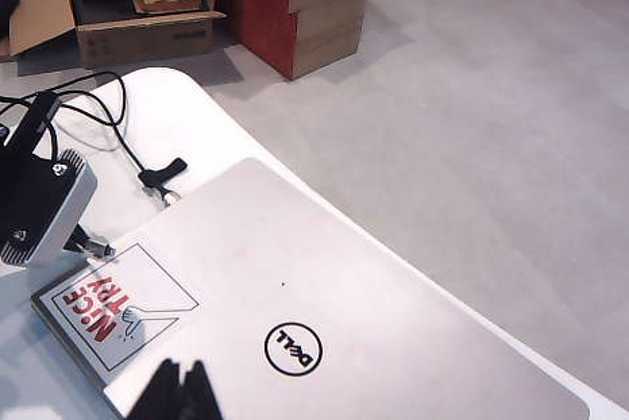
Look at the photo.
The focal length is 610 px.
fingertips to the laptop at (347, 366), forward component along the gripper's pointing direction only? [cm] 21.8 cm.
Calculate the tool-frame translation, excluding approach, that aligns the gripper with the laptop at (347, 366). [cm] Right by 7.5 cm; down by 26.3 cm.
